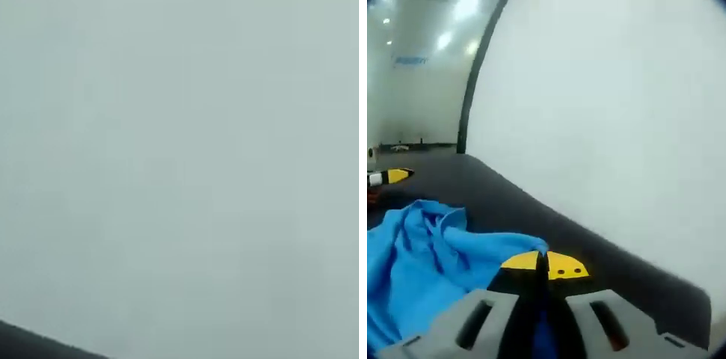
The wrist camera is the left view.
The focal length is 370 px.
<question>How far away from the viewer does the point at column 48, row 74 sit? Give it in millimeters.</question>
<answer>Looks like 485 millimeters.</answer>
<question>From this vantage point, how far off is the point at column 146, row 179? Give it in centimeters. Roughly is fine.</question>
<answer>The point at column 146, row 179 sits about 48 centimeters away.</answer>
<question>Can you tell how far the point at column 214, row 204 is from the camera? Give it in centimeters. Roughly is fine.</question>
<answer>Somewhere near 48 centimeters.</answer>
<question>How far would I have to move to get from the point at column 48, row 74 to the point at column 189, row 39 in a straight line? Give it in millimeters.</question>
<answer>Around 208 millimeters, point to point.</answer>
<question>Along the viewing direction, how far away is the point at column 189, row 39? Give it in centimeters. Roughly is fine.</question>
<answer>Roughly 53 centimeters from the viewpoint.</answer>
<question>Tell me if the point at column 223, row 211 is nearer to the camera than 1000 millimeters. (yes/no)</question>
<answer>yes</answer>
